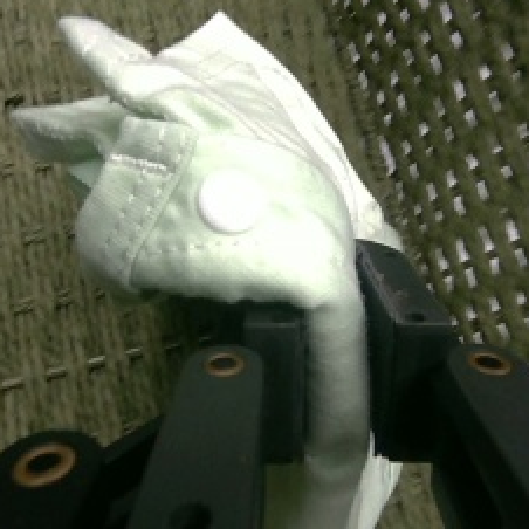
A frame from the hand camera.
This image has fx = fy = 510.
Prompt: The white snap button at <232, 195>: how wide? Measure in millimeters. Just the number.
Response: 11

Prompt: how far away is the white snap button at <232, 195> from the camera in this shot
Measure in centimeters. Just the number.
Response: 8.3

